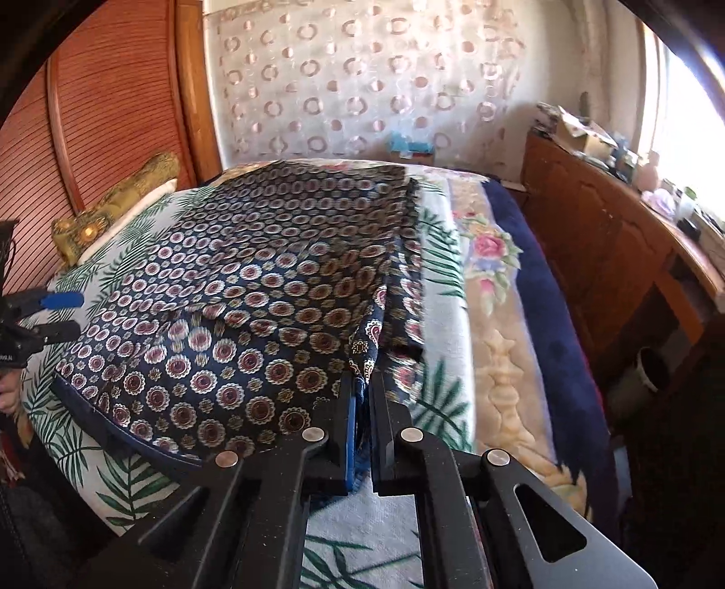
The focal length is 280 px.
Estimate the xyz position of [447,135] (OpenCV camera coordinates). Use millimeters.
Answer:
(520, -1063, 1509)

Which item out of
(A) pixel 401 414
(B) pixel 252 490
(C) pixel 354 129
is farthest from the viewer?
(C) pixel 354 129

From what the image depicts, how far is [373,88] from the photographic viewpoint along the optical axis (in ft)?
4.594

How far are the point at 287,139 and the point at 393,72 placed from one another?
33.83 inches

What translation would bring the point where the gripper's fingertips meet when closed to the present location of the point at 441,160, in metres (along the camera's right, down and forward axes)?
(0.497, -0.972, 1.500)

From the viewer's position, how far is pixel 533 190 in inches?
56.36

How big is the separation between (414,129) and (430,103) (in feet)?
0.685

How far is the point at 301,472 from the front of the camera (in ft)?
0.201

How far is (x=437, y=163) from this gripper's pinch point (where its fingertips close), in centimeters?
185.5

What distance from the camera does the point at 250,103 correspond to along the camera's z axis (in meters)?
1.550

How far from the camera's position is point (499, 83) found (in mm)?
1176

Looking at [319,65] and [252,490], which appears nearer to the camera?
[252,490]

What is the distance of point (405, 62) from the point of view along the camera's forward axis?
1.243m

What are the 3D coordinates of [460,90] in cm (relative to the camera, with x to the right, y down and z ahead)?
(58.0, -128.7, 128.7)

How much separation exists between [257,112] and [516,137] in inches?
68.26

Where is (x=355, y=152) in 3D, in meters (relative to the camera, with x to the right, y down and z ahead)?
(-0.052, -1.019, 1.711)

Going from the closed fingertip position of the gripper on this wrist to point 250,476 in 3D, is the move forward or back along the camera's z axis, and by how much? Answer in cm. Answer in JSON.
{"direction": "back", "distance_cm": 6.7}

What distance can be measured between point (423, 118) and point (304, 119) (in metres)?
0.779

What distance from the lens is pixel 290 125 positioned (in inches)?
64.87

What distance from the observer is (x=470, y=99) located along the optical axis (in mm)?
1310

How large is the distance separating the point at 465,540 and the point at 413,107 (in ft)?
6.248

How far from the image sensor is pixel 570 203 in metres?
1.074

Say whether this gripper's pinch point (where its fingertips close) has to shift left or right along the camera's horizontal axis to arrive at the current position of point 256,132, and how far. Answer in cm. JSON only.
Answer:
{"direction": "left", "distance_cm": 76.6}

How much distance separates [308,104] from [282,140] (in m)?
0.325

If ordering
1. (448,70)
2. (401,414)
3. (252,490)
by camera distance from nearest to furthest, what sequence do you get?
1. (252,490)
2. (401,414)
3. (448,70)

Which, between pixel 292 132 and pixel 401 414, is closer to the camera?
pixel 401 414

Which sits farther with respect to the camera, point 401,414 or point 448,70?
point 448,70
